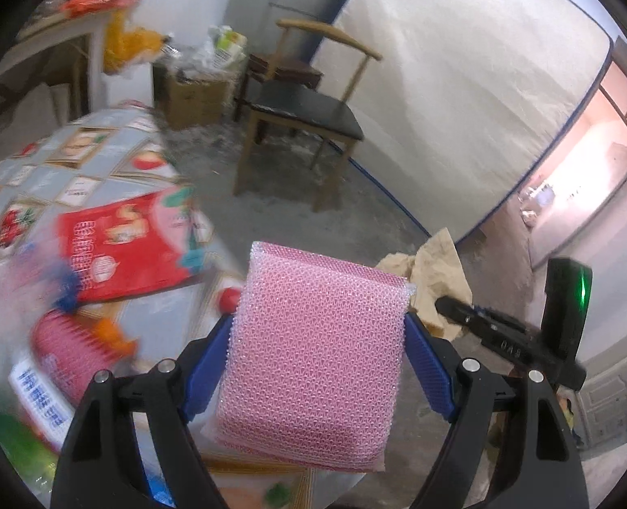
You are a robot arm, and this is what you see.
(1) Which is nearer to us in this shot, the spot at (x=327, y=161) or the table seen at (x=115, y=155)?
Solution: the table seen at (x=115, y=155)
